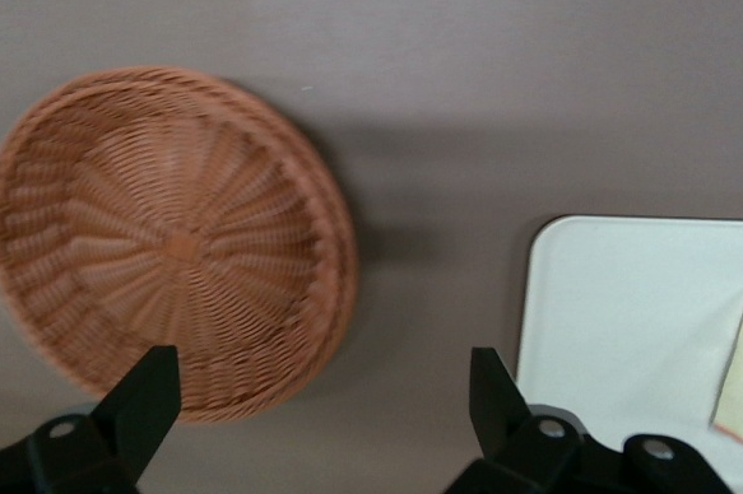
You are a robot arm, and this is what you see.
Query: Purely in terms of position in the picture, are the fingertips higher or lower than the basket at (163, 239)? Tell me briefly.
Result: In the picture, the fingertips appear lower than the basket at (163, 239).
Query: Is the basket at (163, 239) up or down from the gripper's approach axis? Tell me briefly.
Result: Move the gripper down.
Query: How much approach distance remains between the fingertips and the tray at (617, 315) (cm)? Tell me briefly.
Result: 24.6 centimeters ahead.
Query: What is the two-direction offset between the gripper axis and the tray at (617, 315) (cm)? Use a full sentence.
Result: It's 23.0 centimeters right and 9.3 centimeters down in the gripper's frame.
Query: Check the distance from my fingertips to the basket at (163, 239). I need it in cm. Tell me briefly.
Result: That's about 30.0 centimeters.
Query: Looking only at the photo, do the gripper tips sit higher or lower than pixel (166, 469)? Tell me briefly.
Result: The gripper tips are higher in the photo.
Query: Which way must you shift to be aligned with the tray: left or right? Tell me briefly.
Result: From what I can see, right.
